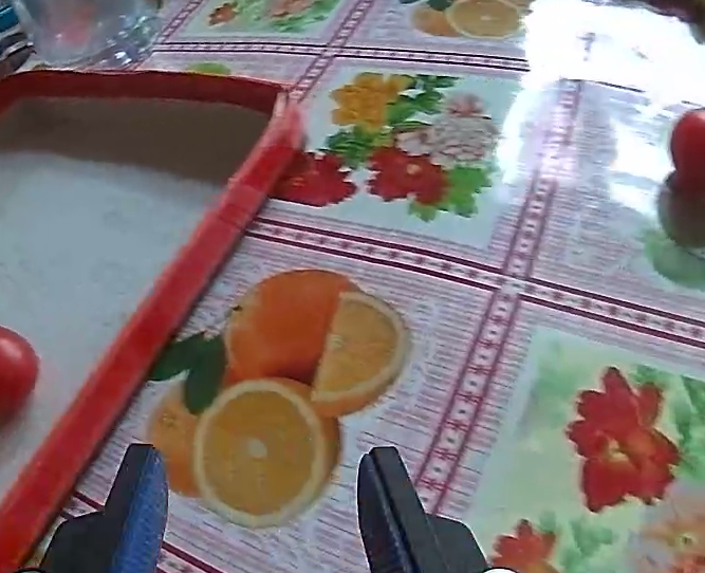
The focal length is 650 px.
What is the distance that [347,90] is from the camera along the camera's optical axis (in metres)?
0.295

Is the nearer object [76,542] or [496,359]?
[76,542]

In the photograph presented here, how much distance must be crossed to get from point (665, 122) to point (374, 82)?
134 millimetres

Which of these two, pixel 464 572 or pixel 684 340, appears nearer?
pixel 464 572

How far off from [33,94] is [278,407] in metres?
0.250

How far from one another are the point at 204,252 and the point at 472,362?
9.5 centimetres

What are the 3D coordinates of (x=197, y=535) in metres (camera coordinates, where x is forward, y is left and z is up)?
(0.172, 0.043, -0.071)

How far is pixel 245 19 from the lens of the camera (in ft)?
1.192

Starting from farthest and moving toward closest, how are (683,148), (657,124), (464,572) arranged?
(657,124) > (683,148) > (464,572)

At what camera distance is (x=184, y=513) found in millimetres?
177

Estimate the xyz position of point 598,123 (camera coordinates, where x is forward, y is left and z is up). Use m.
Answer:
(0.250, -0.103, 0.067)

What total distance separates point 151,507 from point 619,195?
7.67 inches

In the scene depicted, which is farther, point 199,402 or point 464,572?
point 199,402

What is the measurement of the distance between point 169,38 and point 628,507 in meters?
0.356

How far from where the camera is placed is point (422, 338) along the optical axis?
0.202 metres

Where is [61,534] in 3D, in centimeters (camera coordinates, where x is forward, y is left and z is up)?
(8.7, 4.4, -3.8)

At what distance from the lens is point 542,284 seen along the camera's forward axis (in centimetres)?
20.7

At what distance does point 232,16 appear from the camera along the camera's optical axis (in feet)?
1.220

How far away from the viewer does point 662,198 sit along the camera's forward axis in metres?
0.221

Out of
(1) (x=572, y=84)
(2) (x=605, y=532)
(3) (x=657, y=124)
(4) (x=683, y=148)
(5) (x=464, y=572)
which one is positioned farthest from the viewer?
(1) (x=572, y=84)

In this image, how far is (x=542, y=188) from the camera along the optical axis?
0.767 ft

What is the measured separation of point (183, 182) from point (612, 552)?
217mm

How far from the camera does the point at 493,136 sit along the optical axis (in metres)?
0.256
